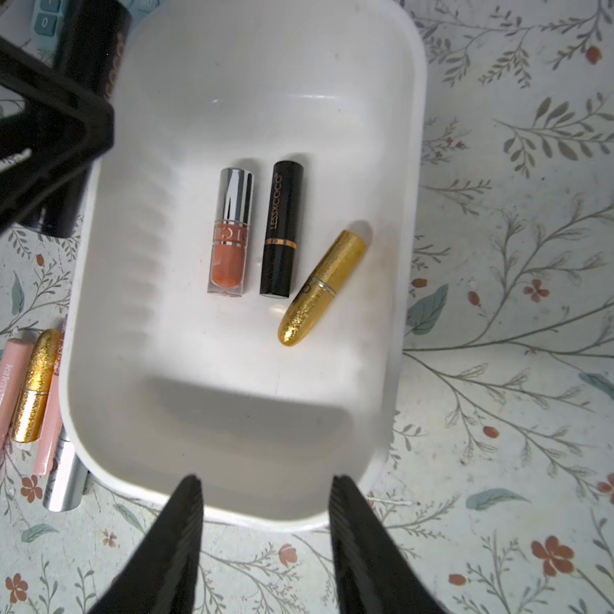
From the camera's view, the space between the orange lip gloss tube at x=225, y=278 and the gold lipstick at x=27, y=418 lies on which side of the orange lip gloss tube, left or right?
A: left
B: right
A: left

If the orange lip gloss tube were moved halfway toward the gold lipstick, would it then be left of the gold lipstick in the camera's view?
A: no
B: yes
A: no

